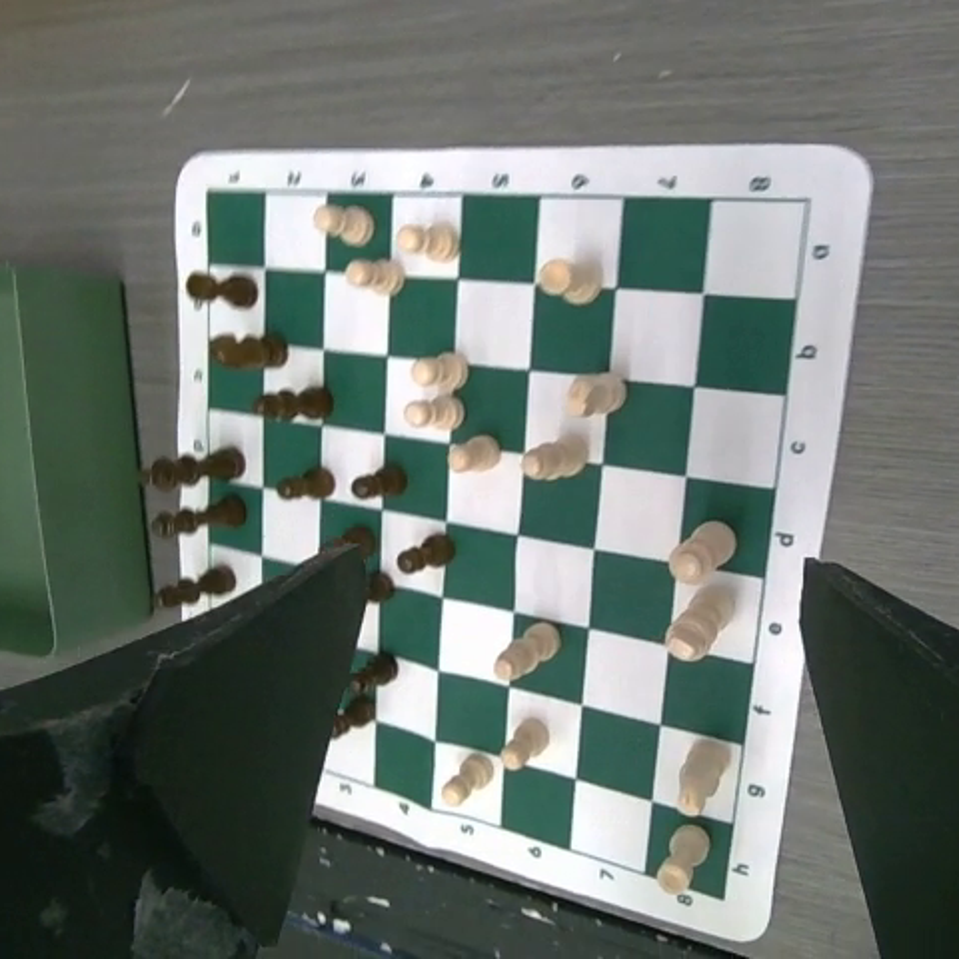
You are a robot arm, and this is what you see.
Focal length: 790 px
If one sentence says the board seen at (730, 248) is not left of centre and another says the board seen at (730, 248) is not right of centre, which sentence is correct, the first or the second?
the first
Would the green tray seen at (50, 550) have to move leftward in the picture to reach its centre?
no
